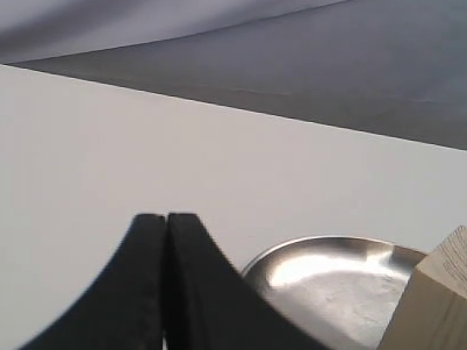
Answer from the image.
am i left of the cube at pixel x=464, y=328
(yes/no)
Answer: yes
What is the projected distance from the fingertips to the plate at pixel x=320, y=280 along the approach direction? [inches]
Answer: About 9.5 inches, forward only.
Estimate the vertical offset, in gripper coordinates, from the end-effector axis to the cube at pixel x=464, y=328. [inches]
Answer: The gripper should go 5.1 inches down.
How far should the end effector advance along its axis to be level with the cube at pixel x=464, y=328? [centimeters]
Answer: 14.2 centimeters from the fingertips.
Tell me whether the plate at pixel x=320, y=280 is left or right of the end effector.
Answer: Easy: right.
